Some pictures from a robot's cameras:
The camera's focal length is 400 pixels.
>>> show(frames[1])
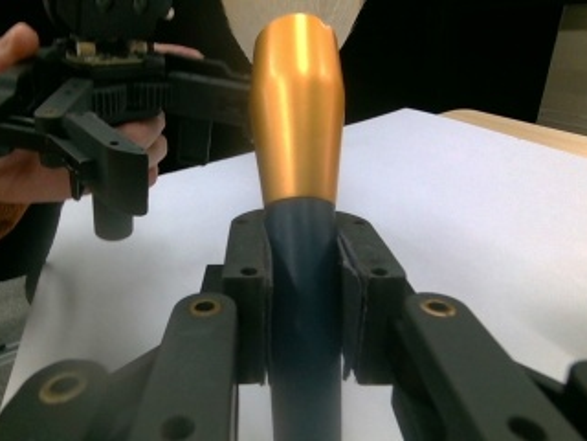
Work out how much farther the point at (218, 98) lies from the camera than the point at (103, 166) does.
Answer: 0.075 meters
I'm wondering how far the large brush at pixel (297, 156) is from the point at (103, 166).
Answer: 0.075 meters
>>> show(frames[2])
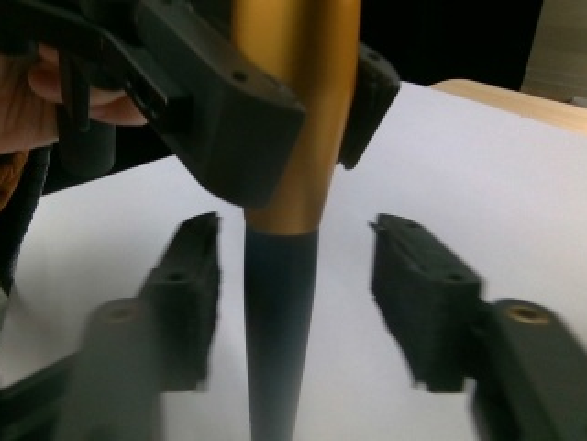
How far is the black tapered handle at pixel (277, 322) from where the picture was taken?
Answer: 0.103 meters
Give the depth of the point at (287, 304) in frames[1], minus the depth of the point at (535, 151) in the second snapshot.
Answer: -0.280 meters
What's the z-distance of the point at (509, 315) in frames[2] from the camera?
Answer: 0.070 meters
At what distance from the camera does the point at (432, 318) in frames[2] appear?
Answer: 0.075 meters
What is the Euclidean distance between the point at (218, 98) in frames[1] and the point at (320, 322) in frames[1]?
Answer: 0.153 meters
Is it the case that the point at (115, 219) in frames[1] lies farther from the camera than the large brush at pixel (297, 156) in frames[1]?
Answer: yes
